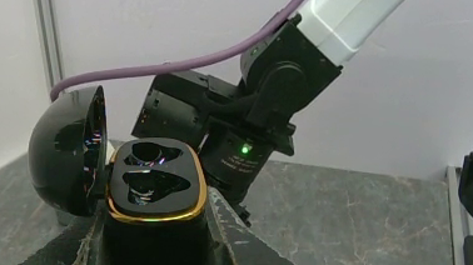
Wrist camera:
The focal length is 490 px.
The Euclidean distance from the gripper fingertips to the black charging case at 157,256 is 31 mm.
